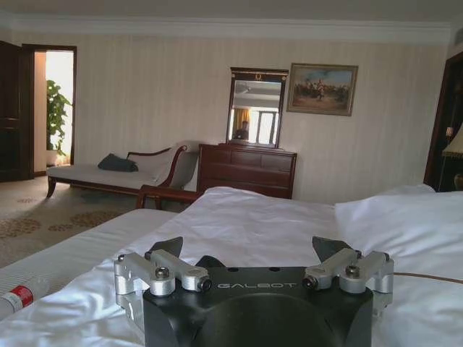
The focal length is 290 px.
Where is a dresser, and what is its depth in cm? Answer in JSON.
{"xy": [259, 170], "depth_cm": 324.0}
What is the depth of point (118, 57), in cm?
387.6
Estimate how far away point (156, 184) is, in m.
3.264
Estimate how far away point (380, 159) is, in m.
3.397
